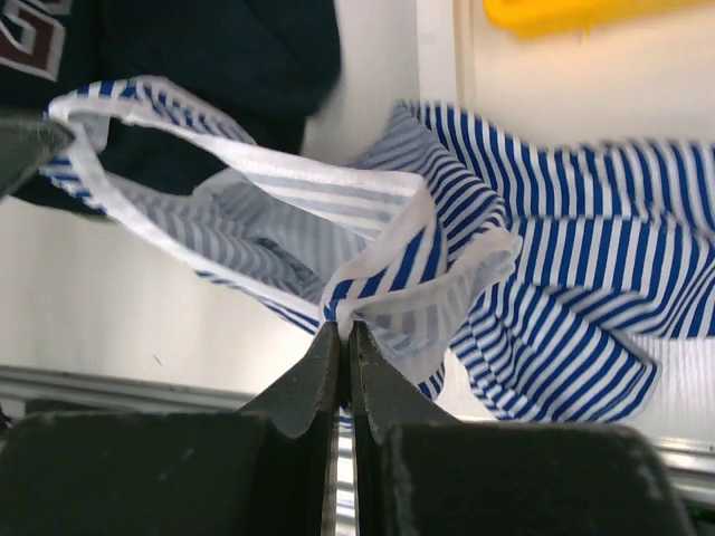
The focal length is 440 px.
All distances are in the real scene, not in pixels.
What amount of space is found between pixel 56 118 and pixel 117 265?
0.315 meters

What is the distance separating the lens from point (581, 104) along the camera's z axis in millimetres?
309

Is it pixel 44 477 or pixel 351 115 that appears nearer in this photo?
pixel 44 477

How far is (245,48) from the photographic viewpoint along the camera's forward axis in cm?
38.6

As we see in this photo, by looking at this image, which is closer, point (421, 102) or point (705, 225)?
point (705, 225)

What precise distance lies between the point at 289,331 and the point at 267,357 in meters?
0.037

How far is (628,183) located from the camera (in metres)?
0.278

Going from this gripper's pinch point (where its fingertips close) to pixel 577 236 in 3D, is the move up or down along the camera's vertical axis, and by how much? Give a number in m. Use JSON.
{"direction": "up", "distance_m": 0.043}

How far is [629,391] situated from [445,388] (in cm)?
12.9

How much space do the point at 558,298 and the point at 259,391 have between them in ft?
0.923

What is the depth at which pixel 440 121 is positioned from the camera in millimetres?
325

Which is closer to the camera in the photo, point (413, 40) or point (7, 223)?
point (413, 40)

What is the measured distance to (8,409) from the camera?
0.584 m

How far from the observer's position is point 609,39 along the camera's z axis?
302mm

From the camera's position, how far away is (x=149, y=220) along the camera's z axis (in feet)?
0.782

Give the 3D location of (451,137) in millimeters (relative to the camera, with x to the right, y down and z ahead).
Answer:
(69, -98, 319)

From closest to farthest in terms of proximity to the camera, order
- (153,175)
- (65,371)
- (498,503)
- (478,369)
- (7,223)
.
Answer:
(498,503)
(478,369)
(153,175)
(65,371)
(7,223)

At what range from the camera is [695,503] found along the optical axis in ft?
0.942

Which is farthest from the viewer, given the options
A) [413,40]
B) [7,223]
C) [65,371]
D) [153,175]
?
[7,223]

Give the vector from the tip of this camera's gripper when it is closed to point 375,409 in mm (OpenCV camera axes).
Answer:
(7, 5, -70)

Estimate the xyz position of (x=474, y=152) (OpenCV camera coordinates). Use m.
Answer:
(0.083, -0.085, 0.310)

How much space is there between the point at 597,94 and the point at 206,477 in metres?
0.357

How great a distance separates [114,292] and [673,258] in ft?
1.740

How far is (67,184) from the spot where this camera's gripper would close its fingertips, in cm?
19.1

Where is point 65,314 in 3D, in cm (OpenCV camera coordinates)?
(-36.3, 5.3, 53.8)

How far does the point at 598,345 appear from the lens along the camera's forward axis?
288mm

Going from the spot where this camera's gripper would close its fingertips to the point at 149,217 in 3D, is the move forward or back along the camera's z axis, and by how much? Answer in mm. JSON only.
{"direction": "forward", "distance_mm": 92}
